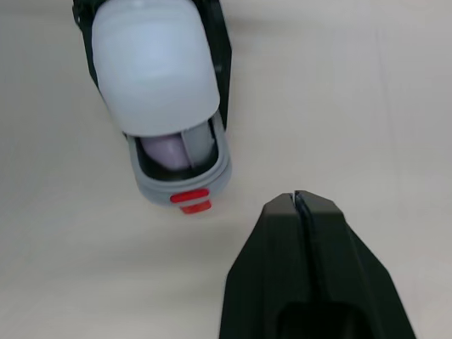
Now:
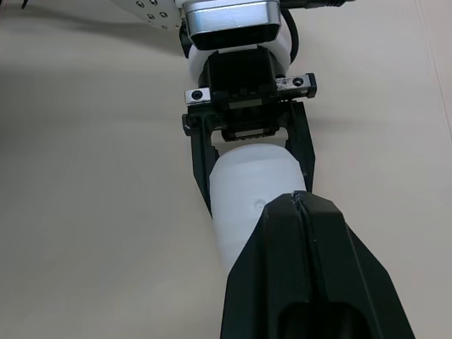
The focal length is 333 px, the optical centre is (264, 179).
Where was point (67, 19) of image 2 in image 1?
out of view
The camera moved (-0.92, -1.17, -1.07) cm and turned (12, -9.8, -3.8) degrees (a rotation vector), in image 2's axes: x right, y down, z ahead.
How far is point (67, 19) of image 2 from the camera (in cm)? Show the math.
Match in image 1: out of view, so can't triangulate
Depth by eye ≈ 28.5 cm
